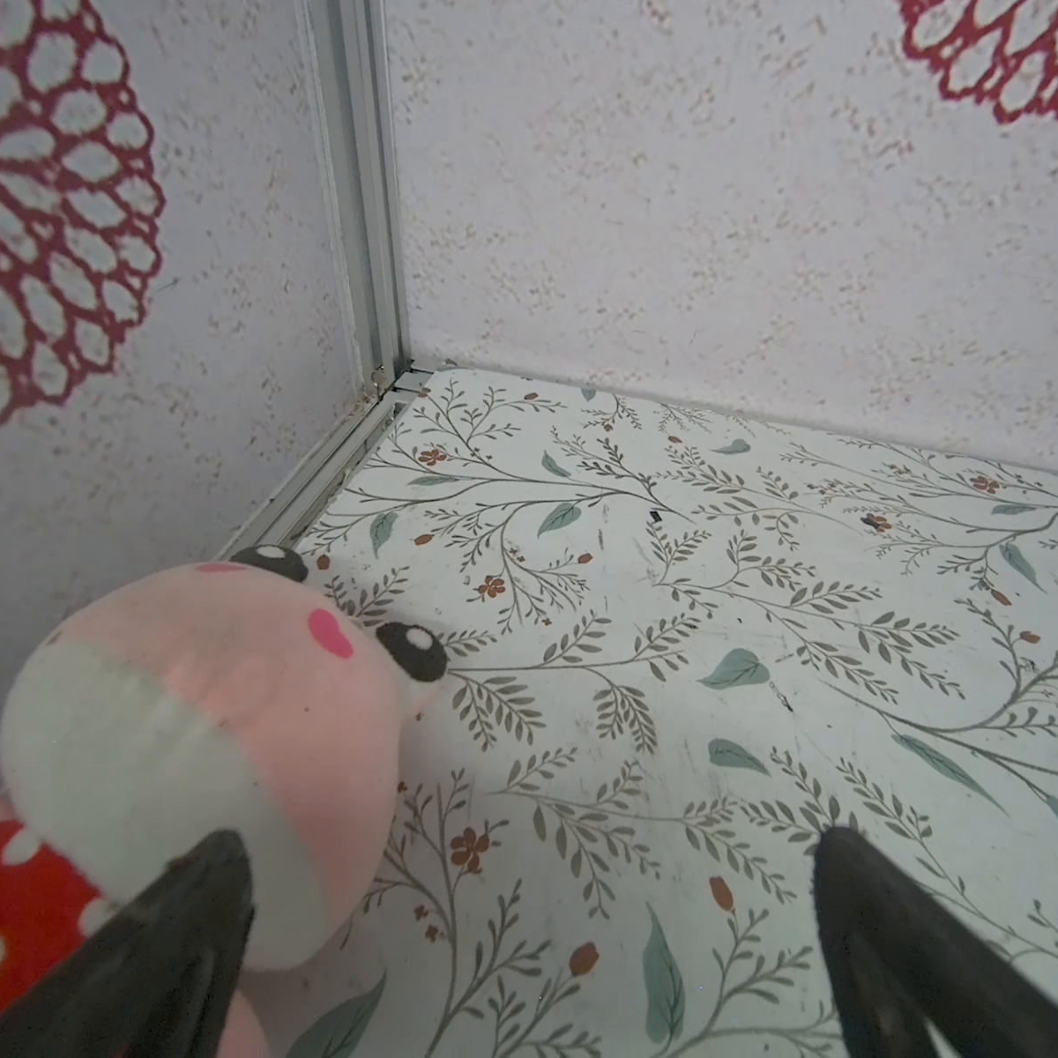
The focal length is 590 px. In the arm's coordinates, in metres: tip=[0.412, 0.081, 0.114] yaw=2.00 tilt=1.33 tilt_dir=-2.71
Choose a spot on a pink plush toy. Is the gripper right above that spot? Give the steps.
Pink plush toy: at (210, 703)
Spot straight below the gripper: (526, 1039)
Error right in the image ≈ -0.077 m
Error up in the image ≈ 0.045 m
Image right, in the arm's axes = (cos(yaw), sin(yaw)) = (cos(2.00), sin(2.00)) = (-0.416, 0.909)
Image up, in the arm's axes = (-sin(yaw), cos(yaw)) = (-0.909, -0.416)
Move = error right × image right + error up × image up = -0.077 × (-0.416, 0.909) + 0.045 × (-0.909, -0.416) = (-0.009, -0.089) m
Goal = tip + move = (0.412, 0.081) + (-0.009, -0.089) = (0.403, -0.008) m
Length of the move = √((-0.009)² + (-0.089)²) = 0.089 m
Lined up (within 0.02 m)? 0.089 ≥ 0.02, so no
